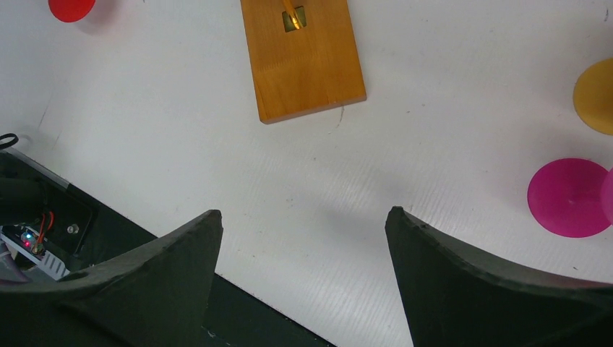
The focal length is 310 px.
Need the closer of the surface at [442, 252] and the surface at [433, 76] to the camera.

The surface at [442, 252].

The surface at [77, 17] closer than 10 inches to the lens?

No.

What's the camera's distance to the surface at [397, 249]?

Roughly 5.2 inches.

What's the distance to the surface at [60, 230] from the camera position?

Roughly 16.8 inches.

